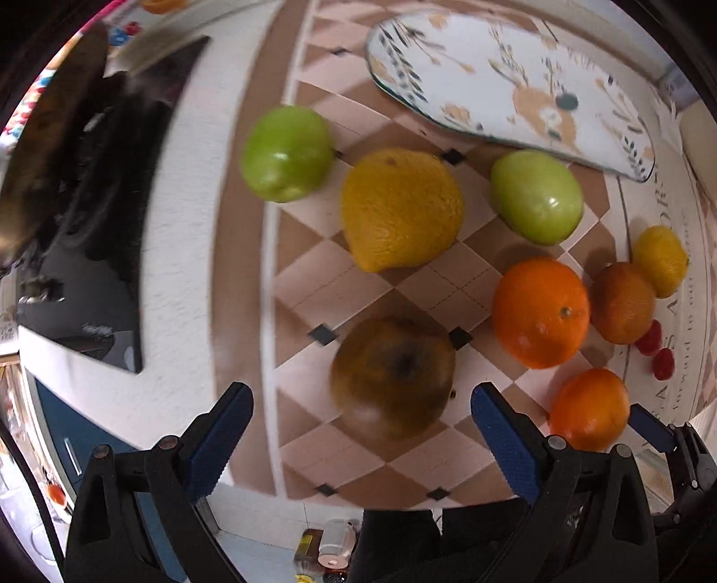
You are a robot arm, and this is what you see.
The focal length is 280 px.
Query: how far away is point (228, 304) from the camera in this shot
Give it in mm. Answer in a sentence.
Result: The depth is 166mm.
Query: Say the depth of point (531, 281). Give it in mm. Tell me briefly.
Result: Approximately 113mm.
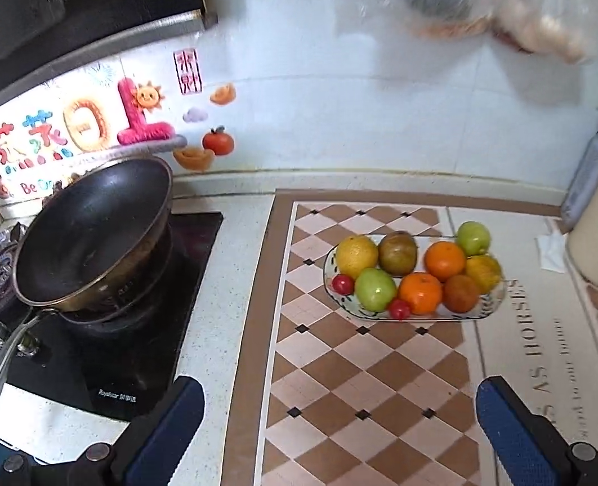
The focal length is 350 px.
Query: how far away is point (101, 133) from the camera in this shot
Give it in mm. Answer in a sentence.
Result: The depth is 601mm.
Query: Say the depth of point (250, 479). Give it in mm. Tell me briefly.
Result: Approximately 327mm.
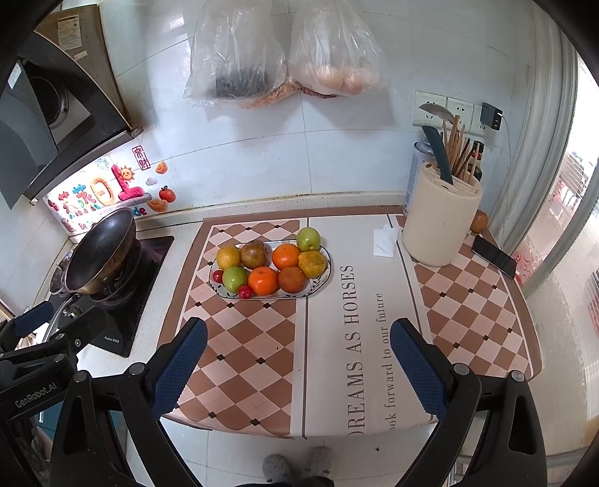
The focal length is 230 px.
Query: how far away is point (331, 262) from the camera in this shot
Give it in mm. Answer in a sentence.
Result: The depth is 525mm.
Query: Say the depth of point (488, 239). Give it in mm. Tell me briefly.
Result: Approximately 498mm.
